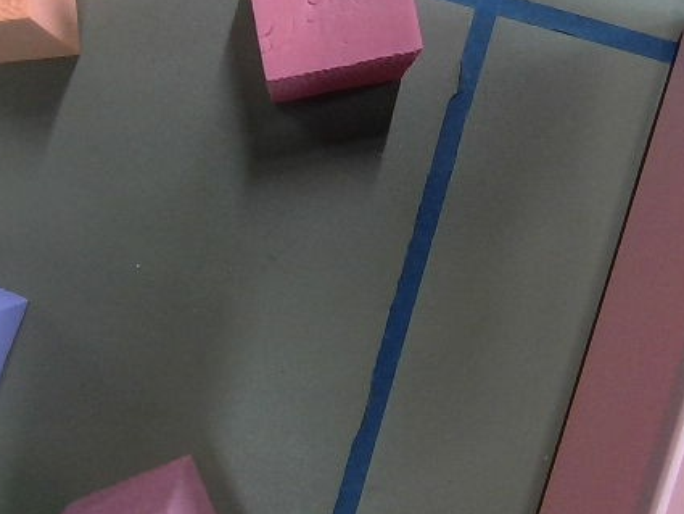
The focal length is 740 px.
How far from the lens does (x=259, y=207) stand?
13.07 inches

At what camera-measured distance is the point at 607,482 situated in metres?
0.284

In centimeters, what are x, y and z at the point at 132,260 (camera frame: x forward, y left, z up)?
(33.1, 9.4, -0.1)

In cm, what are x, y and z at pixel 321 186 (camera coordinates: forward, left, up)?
(33.3, 0.9, 3.2)

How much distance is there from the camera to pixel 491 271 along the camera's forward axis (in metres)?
0.339

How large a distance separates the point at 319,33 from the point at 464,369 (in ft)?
0.535

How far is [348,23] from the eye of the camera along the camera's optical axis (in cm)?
27.3

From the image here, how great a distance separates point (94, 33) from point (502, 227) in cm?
20.3

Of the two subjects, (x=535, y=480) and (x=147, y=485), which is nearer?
(x=147, y=485)

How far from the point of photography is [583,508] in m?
0.299

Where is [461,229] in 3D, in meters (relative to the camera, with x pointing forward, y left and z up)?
(0.337, -0.053, 0.012)

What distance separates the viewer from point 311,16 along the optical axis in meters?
0.272

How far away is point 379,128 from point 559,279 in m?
0.106

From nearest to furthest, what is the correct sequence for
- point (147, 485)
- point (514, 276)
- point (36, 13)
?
1. point (36, 13)
2. point (147, 485)
3. point (514, 276)

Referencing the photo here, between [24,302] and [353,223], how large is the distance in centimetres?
14.9

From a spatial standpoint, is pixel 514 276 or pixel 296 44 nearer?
pixel 296 44

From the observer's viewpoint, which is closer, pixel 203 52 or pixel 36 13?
pixel 36 13

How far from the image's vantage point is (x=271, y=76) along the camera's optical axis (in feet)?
0.895

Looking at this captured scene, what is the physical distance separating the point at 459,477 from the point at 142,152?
0.669 ft

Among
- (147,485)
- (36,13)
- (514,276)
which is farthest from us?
(514,276)

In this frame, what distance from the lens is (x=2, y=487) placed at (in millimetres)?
334

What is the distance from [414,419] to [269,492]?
7.3 cm

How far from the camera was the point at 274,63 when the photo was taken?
272 mm
